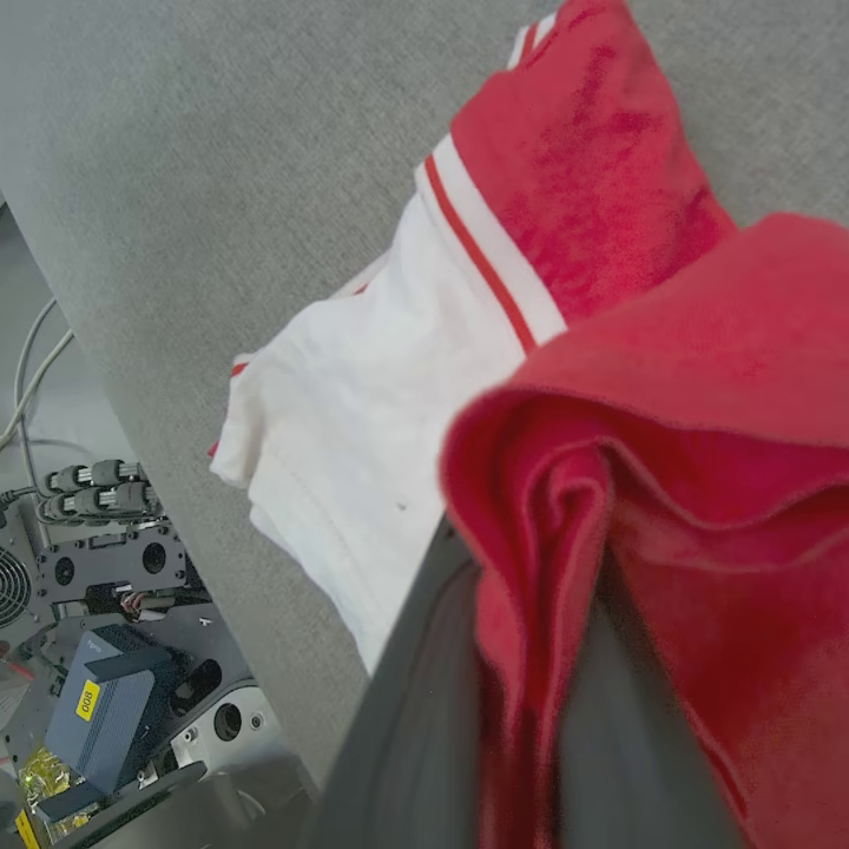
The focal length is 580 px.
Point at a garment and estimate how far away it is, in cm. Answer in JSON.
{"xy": [564, 210], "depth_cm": 14.9}
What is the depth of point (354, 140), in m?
0.212
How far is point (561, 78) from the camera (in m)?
0.147
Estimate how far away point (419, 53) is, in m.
0.208
